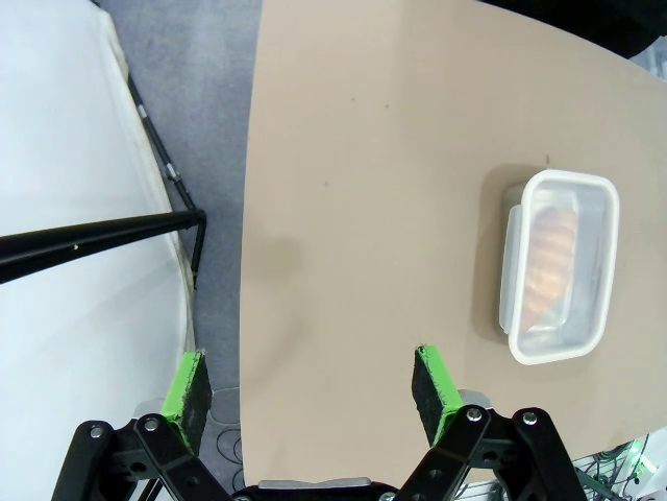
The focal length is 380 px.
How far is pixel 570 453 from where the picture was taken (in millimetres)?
443

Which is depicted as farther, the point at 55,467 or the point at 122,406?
the point at 122,406

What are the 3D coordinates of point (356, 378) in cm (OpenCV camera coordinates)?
(2.5, 13.1, 39.0)

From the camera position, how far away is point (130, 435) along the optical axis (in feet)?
0.305

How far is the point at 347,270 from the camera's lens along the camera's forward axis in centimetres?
36.9

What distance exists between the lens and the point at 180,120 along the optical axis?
1094mm

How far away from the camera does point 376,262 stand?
0.370 m

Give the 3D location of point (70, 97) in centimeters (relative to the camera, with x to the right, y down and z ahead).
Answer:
(-66.1, -39.6, 72.9)

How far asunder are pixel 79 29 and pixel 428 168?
3.794ft

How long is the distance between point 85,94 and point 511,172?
103.4 centimetres

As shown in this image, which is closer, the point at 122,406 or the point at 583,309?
the point at 583,309

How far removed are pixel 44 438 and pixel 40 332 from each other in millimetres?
187

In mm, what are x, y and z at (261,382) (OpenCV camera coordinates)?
(-77, 134, 382)

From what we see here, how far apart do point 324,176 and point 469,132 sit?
155 millimetres

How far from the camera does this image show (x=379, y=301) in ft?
1.237

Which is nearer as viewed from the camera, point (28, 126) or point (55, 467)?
point (55, 467)

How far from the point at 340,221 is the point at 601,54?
402mm

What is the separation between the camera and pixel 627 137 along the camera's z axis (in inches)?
14.35

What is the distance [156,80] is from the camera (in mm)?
1063

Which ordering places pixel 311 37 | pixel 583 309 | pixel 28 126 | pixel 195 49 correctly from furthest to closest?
pixel 195 49
pixel 28 126
pixel 583 309
pixel 311 37

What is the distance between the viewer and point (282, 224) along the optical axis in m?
0.356

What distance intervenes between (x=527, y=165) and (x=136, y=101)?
1179 mm

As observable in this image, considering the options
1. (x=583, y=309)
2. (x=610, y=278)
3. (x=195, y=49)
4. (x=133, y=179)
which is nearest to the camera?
(x=610, y=278)
